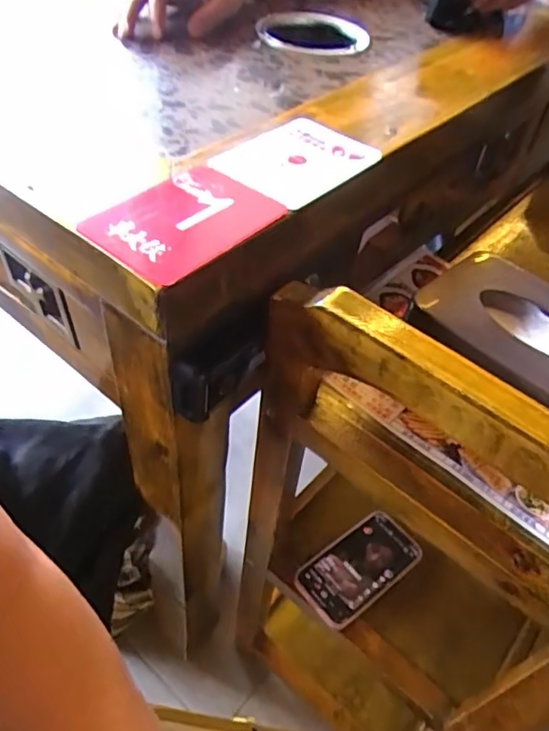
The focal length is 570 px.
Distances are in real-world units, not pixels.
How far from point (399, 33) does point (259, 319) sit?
0.46 m

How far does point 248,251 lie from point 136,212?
0.12 meters

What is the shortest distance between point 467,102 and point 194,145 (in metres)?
0.26

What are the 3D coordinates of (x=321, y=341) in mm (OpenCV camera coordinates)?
(30, -15, 358)

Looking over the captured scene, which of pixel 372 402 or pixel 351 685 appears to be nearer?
pixel 372 402

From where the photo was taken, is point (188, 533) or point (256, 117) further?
point (188, 533)

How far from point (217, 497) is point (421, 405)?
1.062ft

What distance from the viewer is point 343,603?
588 mm

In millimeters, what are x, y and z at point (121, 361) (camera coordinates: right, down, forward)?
(-113, -3, 420)

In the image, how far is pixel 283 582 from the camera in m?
0.61

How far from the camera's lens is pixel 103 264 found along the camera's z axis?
336 millimetres

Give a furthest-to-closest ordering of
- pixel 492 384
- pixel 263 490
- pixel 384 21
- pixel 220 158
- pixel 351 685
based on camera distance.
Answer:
1. pixel 351 685
2. pixel 384 21
3. pixel 263 490
4. pixel 220 158
5. pixel 492 384

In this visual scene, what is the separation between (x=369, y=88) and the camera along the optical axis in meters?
0.50

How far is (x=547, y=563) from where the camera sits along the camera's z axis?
0.36 metres

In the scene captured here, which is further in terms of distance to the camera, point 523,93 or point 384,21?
point 384,21

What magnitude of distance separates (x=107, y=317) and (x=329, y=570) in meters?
0.38

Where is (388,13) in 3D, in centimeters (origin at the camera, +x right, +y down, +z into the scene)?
(13.4, -41.4, 66.7)

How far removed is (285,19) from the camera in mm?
646

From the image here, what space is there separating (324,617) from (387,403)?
0.27m

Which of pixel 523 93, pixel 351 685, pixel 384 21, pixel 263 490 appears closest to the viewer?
pixel 263 490

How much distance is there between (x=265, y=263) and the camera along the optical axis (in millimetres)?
462

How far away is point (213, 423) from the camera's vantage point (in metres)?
0.49

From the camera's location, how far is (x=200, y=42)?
54.8cm
